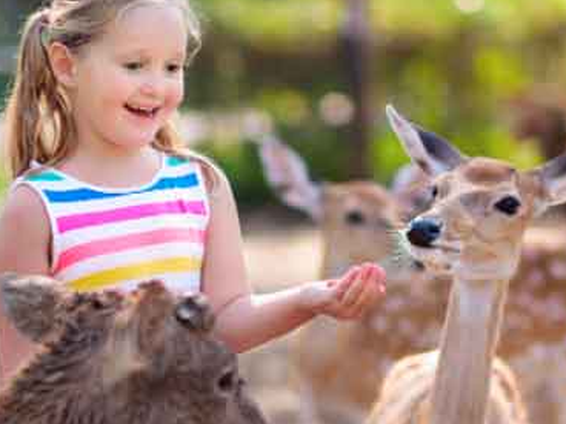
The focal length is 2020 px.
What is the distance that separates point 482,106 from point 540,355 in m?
10.5

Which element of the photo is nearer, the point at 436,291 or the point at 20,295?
the point at 20,295

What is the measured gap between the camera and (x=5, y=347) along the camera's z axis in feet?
11.7

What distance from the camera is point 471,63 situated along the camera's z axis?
17.2 m

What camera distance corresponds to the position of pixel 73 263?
11.7 feet

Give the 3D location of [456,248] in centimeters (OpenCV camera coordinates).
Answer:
(36, 8, 425)

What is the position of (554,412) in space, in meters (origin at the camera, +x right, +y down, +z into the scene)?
(0.90, 0.67, 6.66)

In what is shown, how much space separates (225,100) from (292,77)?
596 mm

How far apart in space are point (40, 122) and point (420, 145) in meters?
1.15

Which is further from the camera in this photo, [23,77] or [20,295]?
[23,77]

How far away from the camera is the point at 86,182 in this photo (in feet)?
11.9

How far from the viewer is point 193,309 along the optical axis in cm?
302

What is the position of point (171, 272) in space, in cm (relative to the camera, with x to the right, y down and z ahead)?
(-20, 11, 361)

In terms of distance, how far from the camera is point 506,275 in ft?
14.3

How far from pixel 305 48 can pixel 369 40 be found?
1.44 m

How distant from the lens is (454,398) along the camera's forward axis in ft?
14.1

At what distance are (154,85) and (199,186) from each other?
255 millimetres

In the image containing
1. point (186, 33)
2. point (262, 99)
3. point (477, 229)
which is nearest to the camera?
point (186, 33)

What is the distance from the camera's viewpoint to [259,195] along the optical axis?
54.1 feet

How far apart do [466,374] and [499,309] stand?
0.16m

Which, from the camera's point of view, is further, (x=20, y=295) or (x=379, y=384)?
(x=379, y=384)

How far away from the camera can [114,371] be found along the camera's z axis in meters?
3.02

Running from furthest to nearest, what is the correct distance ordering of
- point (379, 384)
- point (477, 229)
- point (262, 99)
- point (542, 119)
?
point (262, 99)
point (542, 119)
point (379, 384)
point (477, 229)
